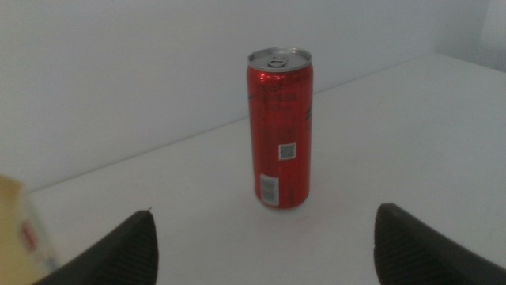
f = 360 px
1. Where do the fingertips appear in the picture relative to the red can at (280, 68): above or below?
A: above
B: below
B: below
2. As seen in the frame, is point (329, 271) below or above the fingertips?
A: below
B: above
A: below
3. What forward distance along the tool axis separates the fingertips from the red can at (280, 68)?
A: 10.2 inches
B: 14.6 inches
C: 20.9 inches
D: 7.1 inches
D: 7.1 inches
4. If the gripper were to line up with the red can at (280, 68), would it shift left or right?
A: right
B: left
A: right
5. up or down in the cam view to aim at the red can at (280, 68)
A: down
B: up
B: up
